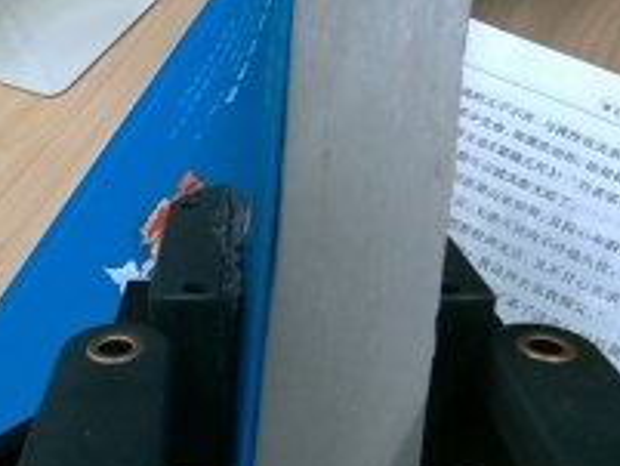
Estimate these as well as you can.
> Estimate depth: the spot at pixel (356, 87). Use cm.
Approximately 7.4 cm.
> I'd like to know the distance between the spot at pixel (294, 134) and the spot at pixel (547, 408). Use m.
Approximately 0.038 m.
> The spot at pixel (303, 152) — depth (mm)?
Approximately 74 mm.
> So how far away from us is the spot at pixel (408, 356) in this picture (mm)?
Approximately 76 mm.
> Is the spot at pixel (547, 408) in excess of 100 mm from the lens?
No.
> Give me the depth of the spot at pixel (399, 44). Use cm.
Approximately 7.5 cm.
